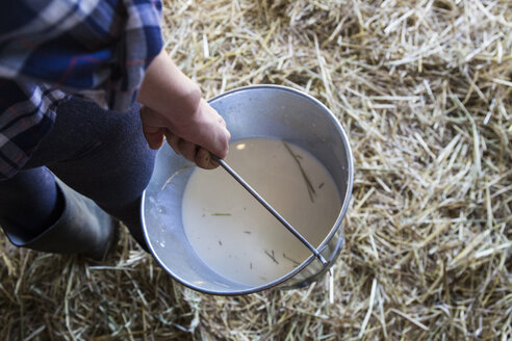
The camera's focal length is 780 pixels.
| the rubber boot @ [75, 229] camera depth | 123.3 cm |
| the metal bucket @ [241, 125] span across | 30.0 cm |
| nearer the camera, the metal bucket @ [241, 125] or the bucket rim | The bucket rim |
